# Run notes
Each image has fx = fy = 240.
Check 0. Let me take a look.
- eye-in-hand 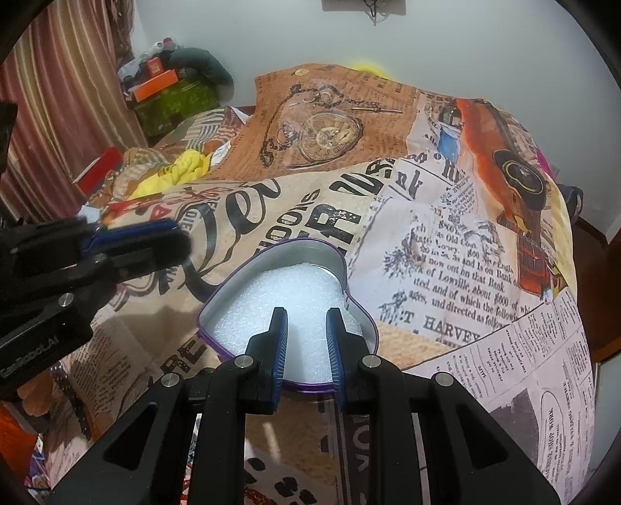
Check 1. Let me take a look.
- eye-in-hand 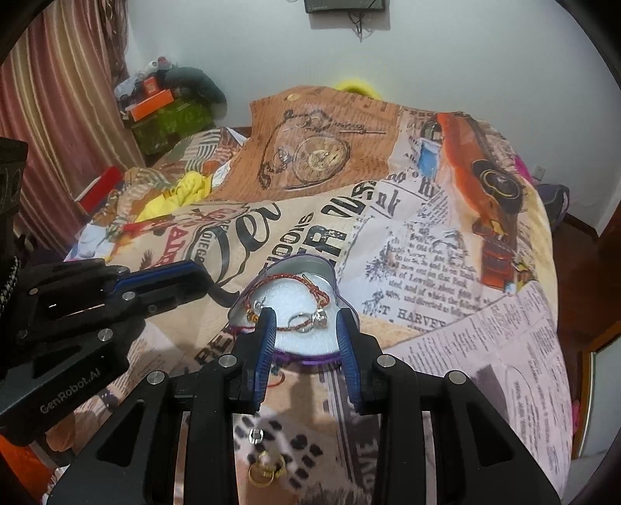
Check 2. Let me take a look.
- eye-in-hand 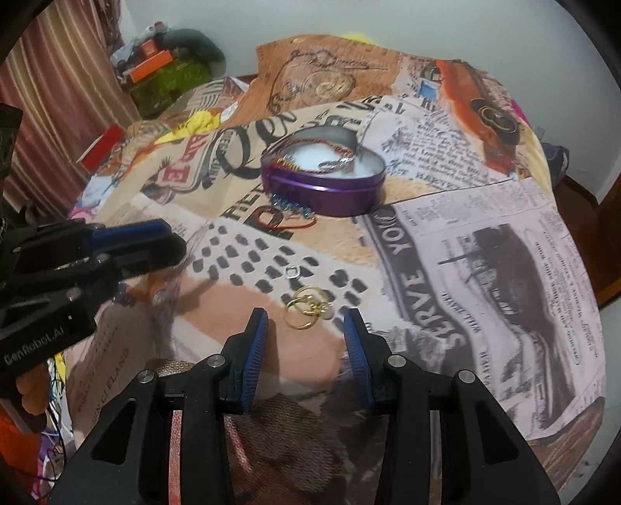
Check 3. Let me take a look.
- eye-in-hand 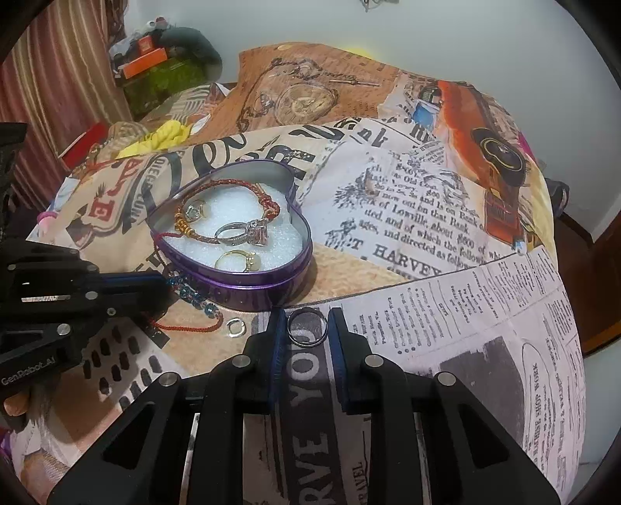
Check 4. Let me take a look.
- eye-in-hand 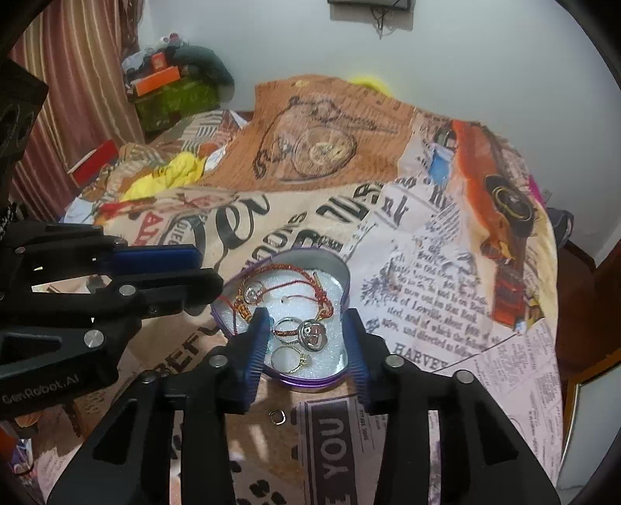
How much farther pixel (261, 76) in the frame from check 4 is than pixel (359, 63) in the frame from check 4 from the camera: 24.7 centimetres.
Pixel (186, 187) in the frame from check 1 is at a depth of 53.8 centimetres.
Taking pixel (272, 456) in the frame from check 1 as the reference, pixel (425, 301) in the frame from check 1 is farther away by 7.9 centimetres.
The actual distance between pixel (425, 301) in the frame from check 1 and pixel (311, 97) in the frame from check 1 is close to 55.3 centimetres.
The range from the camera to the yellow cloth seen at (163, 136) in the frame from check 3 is 44.3 centimetres.
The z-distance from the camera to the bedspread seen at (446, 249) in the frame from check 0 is 17.4 centimetres.
